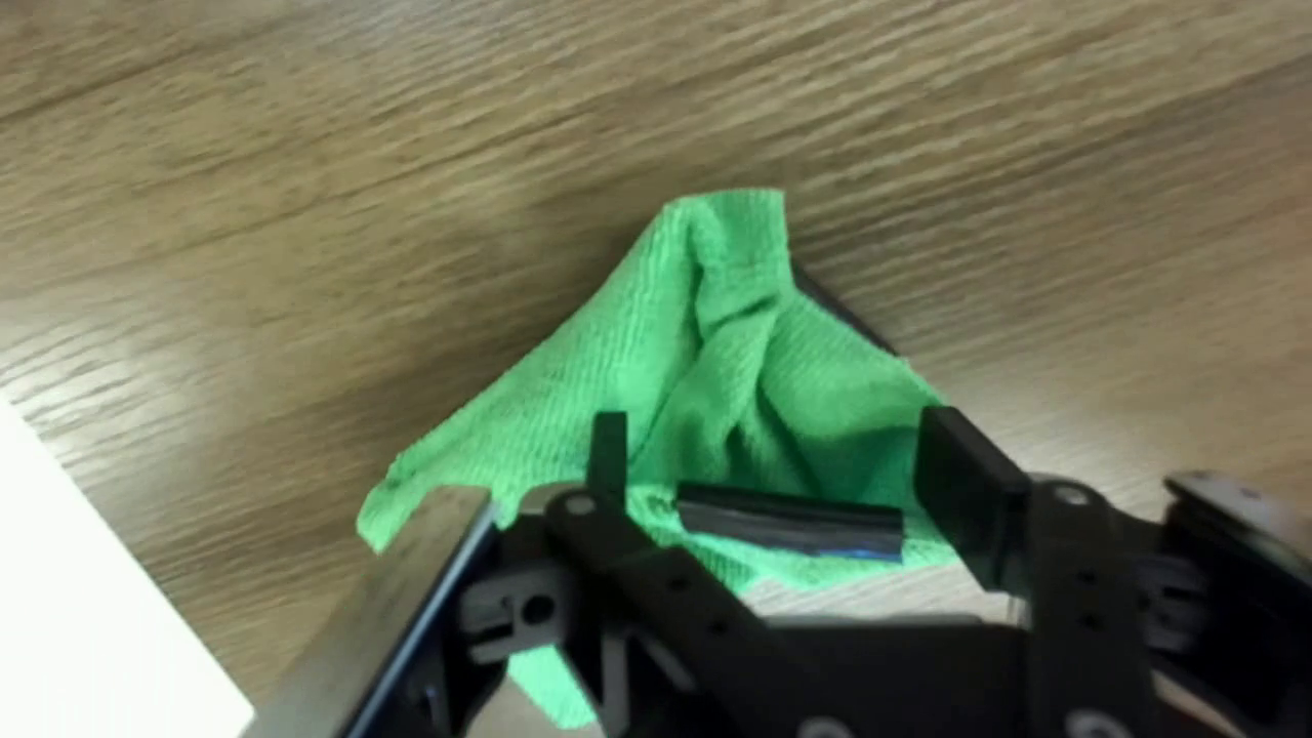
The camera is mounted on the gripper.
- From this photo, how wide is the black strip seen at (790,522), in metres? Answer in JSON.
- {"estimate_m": 0.011}
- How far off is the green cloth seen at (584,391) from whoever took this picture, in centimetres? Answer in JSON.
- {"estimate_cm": 16.5}
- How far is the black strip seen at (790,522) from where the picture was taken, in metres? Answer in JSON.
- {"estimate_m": 0.154}
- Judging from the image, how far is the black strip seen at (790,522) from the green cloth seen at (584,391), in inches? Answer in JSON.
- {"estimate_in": 2.0}
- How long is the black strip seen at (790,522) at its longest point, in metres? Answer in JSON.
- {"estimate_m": 0.046}
